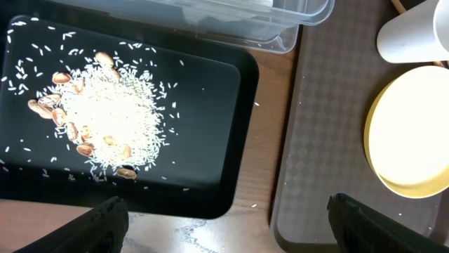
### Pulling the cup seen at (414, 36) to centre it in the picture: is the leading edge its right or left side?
Left.

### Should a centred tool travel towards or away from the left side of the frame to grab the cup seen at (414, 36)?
Away from.

